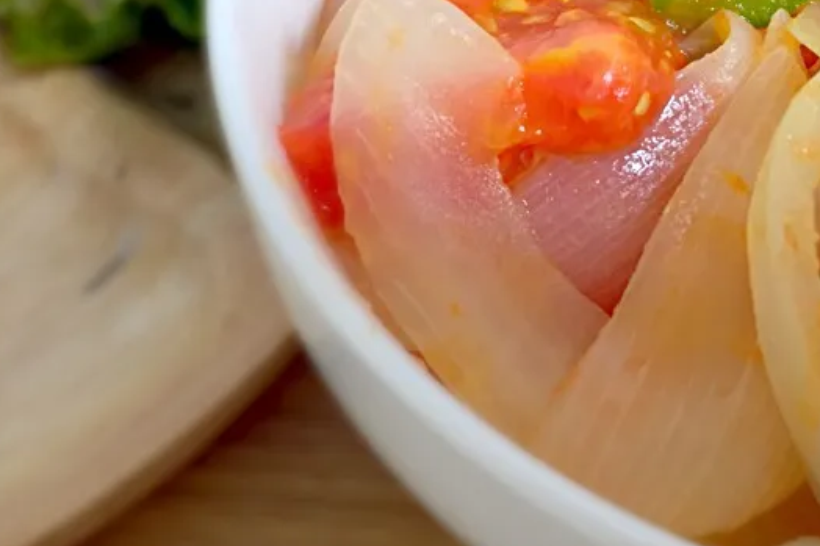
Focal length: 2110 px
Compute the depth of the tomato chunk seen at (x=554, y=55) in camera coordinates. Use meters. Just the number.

0.206

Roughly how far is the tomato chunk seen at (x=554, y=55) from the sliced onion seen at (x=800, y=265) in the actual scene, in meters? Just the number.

0.032

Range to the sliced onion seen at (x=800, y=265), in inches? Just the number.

7.5

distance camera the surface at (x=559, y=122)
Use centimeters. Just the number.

20.8

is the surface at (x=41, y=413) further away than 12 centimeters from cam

yes

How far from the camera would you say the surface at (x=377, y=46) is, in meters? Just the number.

0.211

